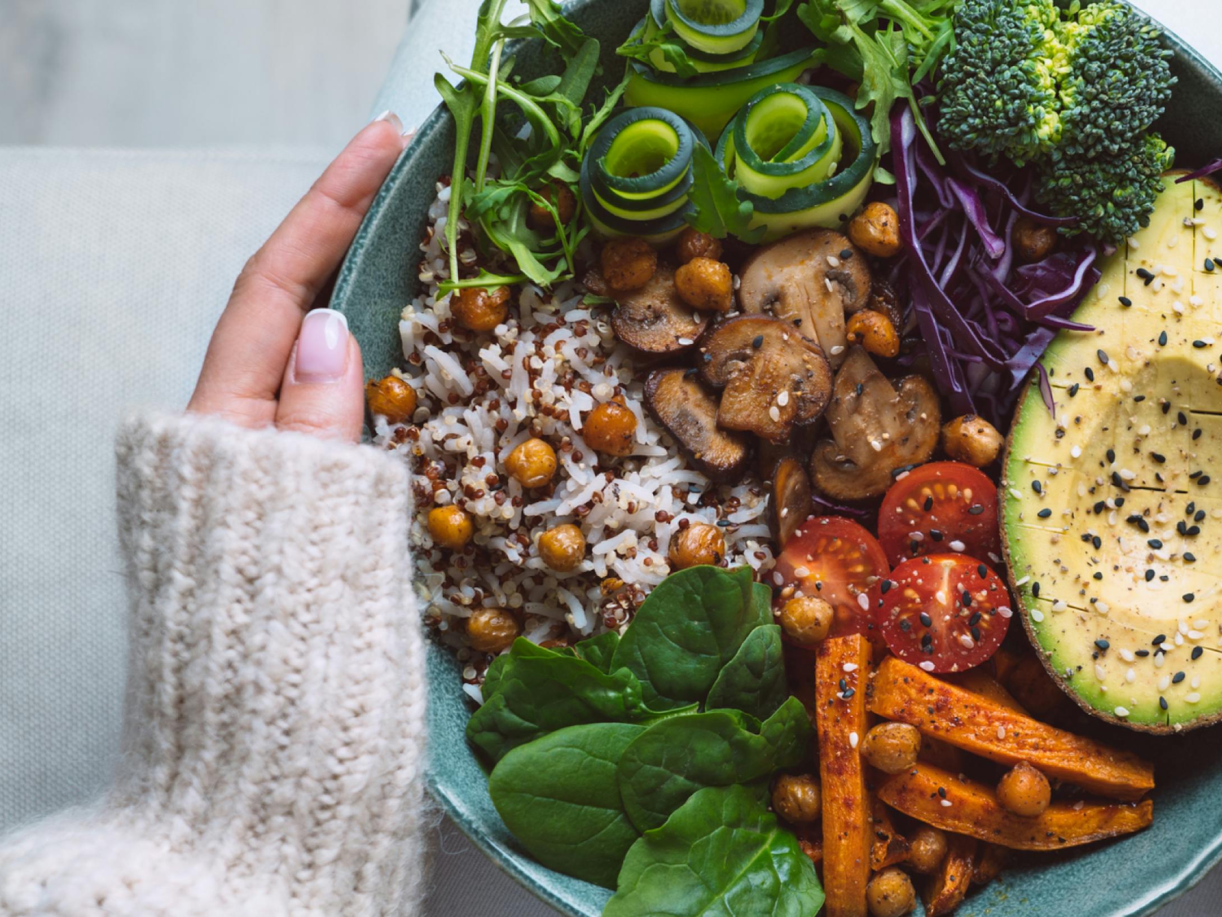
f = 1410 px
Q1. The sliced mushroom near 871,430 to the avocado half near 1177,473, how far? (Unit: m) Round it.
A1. Approximately 0.06 meters.

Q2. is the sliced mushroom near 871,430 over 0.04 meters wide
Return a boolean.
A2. False

